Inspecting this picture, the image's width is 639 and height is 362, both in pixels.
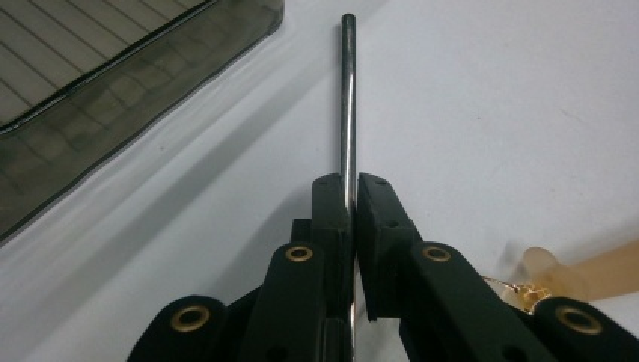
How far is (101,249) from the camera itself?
0.102m

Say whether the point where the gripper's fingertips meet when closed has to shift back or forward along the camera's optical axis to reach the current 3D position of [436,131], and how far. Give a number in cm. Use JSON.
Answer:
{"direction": "forward", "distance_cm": 2.1}

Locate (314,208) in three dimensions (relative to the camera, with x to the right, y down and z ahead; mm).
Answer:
(-1, 7, 85)

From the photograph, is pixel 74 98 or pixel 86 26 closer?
pixel 74 98

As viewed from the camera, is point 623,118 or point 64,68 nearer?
point 64,68

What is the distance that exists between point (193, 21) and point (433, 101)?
0.098 meters

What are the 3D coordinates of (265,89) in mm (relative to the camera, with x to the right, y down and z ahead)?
(-22, -38, 135)

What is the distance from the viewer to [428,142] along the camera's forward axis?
0.132 m

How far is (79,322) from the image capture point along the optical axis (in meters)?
0.093

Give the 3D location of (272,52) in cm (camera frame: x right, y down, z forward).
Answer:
(-2.1, -5.7, 14.3)

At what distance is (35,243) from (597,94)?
9.20 inches

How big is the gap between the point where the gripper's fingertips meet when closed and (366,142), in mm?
29

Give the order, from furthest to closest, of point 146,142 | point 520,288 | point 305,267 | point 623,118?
point 623,118, point 146,142, point 520,288, point 305,267

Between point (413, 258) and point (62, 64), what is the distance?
148 millimetres

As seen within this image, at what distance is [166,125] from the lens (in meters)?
0.122

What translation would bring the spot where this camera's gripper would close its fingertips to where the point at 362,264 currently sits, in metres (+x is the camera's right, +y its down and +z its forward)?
(0.002, 0.014, -0.028)

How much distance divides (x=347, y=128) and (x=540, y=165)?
3.19 inches

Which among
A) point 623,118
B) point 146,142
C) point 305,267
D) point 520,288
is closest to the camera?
point 305,267

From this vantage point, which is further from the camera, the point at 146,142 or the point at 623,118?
the point at 623,118

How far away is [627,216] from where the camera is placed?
12.7cm

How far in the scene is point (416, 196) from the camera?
0.121 metres

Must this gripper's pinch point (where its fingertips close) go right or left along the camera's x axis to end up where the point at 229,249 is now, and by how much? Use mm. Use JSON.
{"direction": "left", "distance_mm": 39}

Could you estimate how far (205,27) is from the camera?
0.111m

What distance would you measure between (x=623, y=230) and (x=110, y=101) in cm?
18.6

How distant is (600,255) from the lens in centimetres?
10.9

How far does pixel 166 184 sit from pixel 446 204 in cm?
10.1

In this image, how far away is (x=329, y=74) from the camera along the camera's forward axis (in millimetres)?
141
